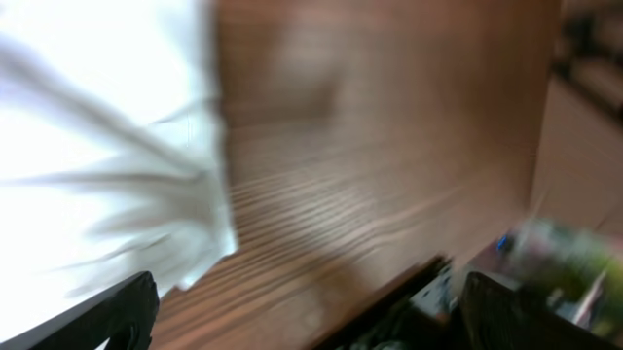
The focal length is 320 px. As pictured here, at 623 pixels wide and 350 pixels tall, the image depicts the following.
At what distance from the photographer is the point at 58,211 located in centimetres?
19.1

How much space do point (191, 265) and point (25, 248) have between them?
10.3cm

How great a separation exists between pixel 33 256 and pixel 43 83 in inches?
4.05

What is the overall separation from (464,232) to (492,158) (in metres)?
0.141

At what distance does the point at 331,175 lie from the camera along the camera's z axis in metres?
0.328

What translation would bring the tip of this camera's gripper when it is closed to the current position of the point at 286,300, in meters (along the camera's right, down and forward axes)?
(-0.025, 0.095, 0.229)

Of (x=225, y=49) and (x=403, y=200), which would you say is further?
(x=403, y=200)

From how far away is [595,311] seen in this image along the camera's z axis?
171.7cm

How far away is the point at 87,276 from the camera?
0.207m

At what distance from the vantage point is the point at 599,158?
24.53 inches

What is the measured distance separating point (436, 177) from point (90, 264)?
1.364 ft

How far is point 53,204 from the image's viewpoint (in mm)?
189

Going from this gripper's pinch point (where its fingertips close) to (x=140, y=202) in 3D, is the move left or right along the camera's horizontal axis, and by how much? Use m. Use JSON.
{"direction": "left", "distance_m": 0.119}

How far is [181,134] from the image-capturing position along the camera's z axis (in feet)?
0.738

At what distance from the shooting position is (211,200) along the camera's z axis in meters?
0.252

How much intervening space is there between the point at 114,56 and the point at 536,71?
70.7 cm

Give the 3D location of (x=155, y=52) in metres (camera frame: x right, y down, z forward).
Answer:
(-0.101, -0.079, 0.202)

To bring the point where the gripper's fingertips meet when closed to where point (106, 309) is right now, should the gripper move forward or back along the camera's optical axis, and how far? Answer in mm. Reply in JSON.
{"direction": "back", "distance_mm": 23}

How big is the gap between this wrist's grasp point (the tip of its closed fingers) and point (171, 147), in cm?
17.1

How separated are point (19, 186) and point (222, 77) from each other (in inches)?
5.54

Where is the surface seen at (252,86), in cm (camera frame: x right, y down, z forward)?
(-4.8, -7.2, 25.4)

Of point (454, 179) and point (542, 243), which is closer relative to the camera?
point (454, 179)

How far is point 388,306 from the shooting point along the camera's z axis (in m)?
0.418

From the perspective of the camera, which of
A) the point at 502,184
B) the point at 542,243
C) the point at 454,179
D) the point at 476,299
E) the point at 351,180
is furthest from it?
the point at 542,243

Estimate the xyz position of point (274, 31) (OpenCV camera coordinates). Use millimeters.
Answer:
(-31, -117, 256)

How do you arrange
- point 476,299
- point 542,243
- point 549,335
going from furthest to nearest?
point 542,243
point 476,299
point 549,335

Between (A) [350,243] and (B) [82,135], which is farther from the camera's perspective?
(A) [350,243]
